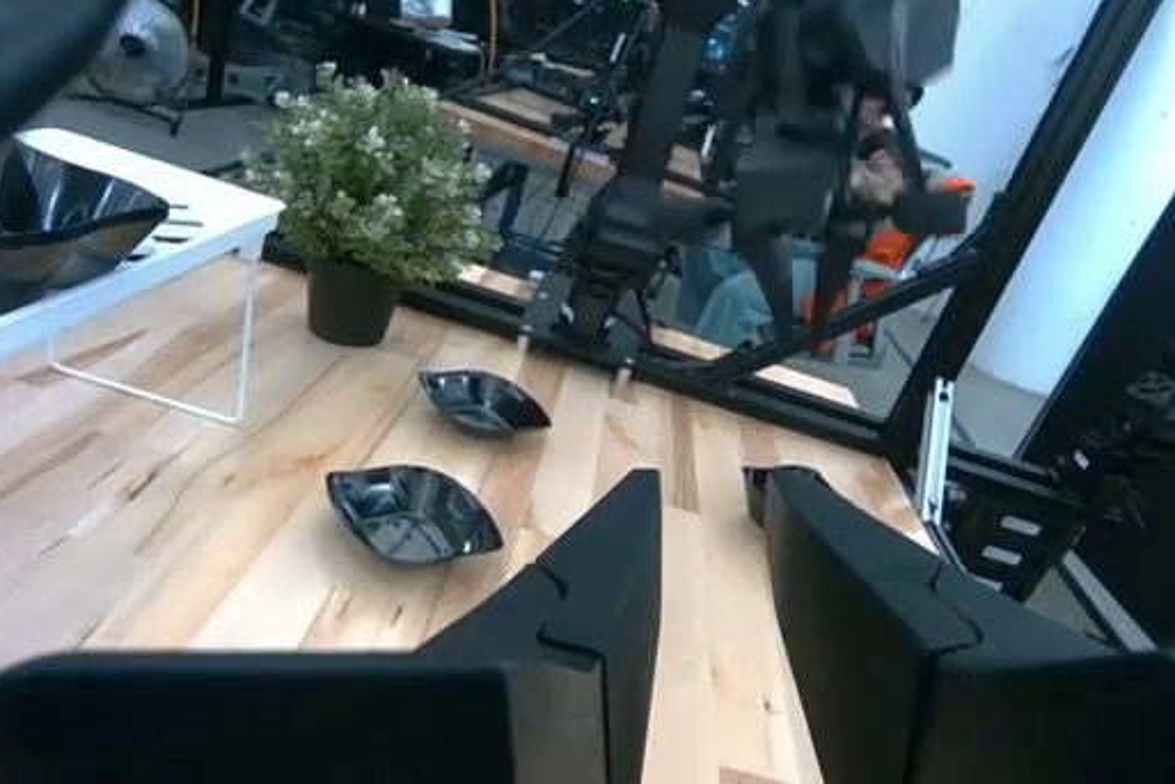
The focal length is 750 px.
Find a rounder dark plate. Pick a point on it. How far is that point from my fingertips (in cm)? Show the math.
Where the fingertips would meet: pixel (719, 509), depth: about 11.0 cm
Rounder dark plate: pixel (408, 510), depth: about 44.8 cm
Forward = object depth - fingertip depth = 44.8 - 11.0 = 33.8 cm
Right of the fingertips: about -15.6 cm
Down from the fingertips: about 6.0 cm
Straight-line distance = sqrt(forward^2 + right^2 + down^2) = sqrt(33.8^2 + (-15.6)^2 + 6.0^2) = 37.7 cm
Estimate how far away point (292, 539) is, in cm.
42.4
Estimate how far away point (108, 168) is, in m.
0.423
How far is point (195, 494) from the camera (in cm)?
43.0
